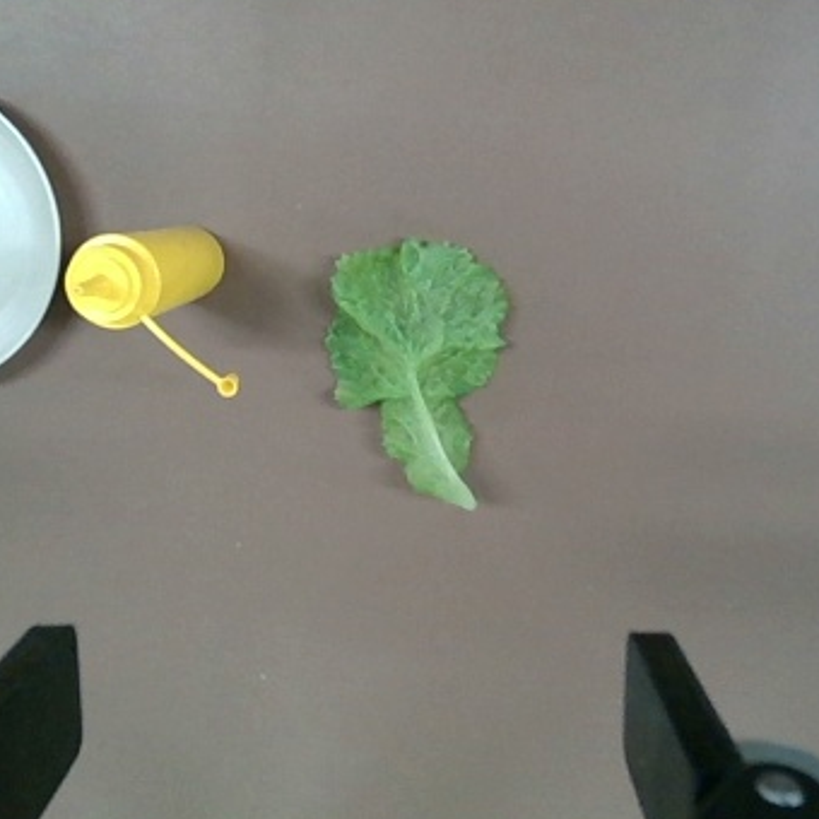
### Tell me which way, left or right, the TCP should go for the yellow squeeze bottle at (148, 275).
left

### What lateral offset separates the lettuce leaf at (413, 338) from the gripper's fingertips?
0.9 cm to the right

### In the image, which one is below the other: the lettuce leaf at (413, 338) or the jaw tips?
the jaw tips

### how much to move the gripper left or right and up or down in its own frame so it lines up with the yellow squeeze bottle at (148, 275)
12.7 cm to the left; 4.3 cm up

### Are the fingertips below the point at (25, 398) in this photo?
yes

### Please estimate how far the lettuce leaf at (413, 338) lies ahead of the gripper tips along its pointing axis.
approximately 42.6 cm

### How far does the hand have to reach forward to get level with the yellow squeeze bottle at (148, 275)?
approximately 32.3 cm

